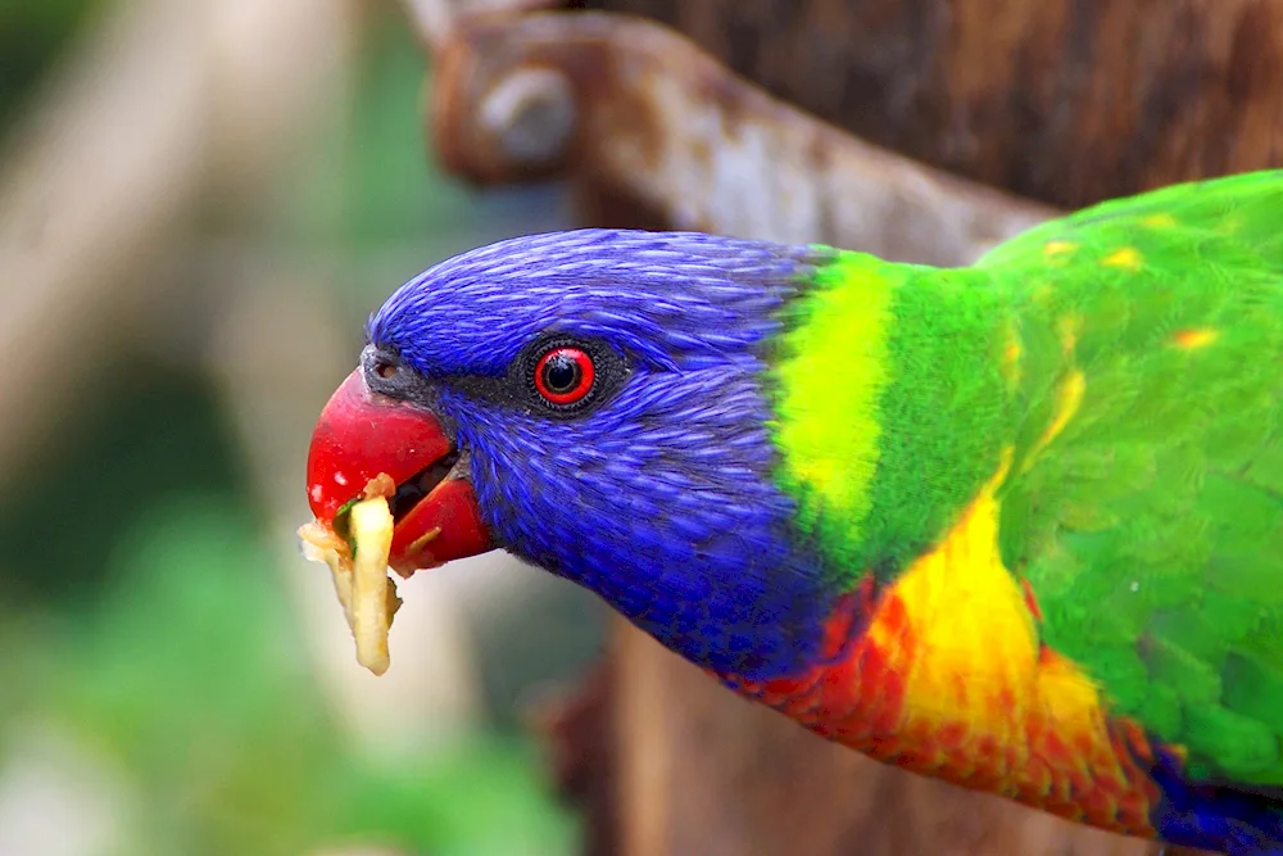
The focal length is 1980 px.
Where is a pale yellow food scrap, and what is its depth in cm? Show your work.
Position in the image: (361, 571)
Edge pixels: (366, 487), (376, 674)
Apparent size = sqrt((376 - 366)^2 + (674 - 487)^2) = 187 px
True size: about 1.8 cm
Depth = focal length * true size / apparent size = 1980 * 1.8 / 187 = 19.1 cm
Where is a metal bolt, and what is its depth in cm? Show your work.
Position in the image: (530, 114)
Edge pixels: (526, 166), (534, 68)
Apparent size = sqrt((534 - 526)^2 + (166 - 68)^2) = 98 px
True size: about 1.2 cm
Depth = focal length * true size / apparent size = 1980 * 1.2 / 98 = 24.2 cm
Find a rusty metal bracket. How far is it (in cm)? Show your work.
Position in the image: (690, 140)
Edge pixels: (439, 63), (1055, 212)
Apparent size = sqrt((1055 - 439)^2 + (212 - 63)^2) = 634 px
True size: about 7.6 cm
Depth = focal length * true size / apparent size = 1980 * 7.6 / 634 = 23.7 cm
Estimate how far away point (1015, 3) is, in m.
0.224
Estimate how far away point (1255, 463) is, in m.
0.189
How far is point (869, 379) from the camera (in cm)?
19.2
